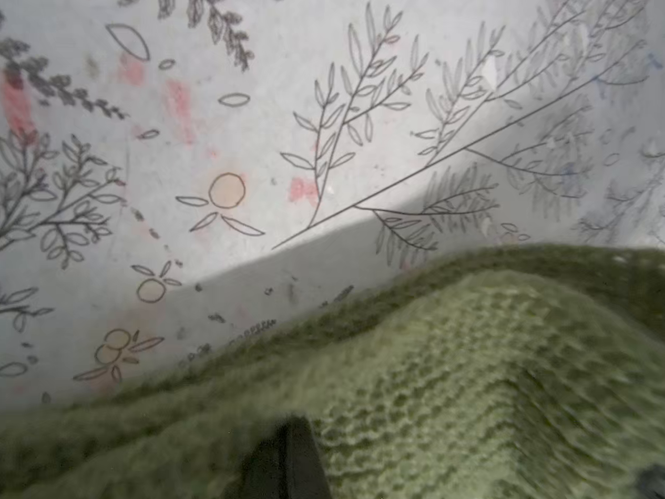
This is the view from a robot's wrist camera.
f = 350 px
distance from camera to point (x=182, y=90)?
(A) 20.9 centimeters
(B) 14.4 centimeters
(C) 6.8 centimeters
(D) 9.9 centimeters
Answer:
C
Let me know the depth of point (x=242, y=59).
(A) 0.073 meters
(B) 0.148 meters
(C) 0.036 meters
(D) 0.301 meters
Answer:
A
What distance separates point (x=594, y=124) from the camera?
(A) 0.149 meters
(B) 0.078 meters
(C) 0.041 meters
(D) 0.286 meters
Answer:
A
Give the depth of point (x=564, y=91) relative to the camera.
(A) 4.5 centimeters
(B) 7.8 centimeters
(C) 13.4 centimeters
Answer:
C
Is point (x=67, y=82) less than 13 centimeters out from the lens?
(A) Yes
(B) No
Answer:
A
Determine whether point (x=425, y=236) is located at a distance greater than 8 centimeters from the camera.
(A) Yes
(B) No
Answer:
A
